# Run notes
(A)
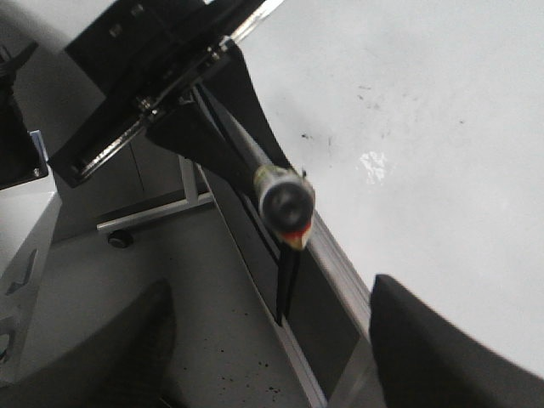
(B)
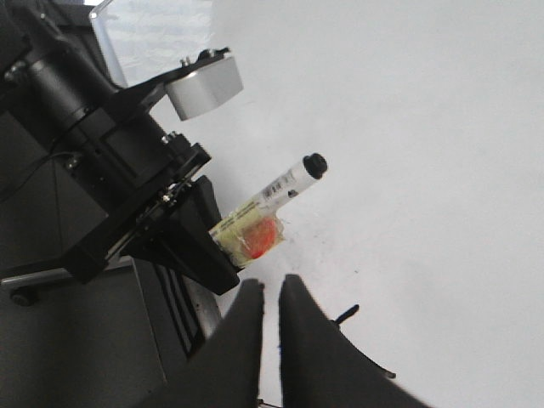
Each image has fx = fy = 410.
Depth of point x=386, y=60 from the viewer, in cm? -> ~39.9 cm
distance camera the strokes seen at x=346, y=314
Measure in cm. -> ~31.5 cm
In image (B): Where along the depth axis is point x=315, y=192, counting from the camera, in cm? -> ~37.4 cm
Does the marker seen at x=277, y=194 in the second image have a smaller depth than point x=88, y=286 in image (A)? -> yes
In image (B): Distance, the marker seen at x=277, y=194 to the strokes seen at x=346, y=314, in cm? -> ~11.4 cm
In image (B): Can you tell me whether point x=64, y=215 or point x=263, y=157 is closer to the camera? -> point x=263, y=157
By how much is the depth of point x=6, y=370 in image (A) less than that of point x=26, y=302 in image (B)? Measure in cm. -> 83.7 cm
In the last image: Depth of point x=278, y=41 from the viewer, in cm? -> ~48.7 cm
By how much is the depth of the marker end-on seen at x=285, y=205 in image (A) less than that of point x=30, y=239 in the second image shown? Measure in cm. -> 111.5 cm
